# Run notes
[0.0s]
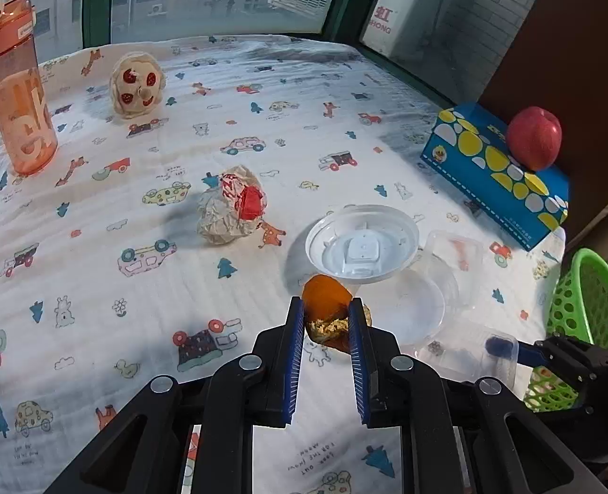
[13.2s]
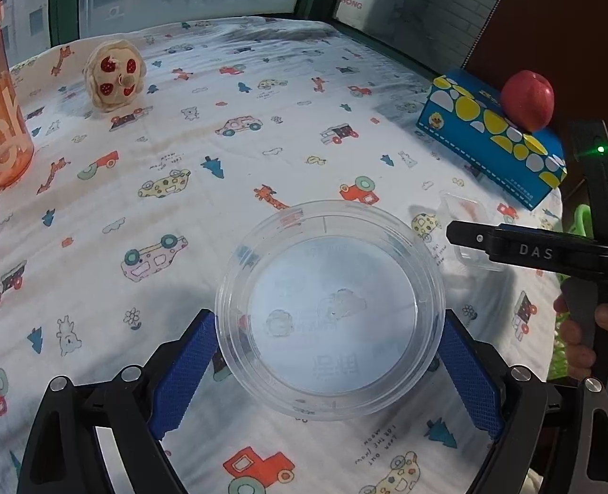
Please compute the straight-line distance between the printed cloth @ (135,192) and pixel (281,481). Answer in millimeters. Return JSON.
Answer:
{"value_mm": 239}
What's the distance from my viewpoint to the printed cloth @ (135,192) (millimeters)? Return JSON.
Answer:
{"value_mm": 218}
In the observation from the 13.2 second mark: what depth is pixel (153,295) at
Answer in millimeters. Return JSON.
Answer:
{"value_mm": 177}
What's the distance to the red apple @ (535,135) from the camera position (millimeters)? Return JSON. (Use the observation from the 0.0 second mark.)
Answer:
{"value_mm": 252}
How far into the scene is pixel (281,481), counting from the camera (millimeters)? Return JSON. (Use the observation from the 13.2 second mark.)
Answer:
{"value_mm": 129}
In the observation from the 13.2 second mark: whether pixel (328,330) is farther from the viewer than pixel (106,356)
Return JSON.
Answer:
{"value": false}
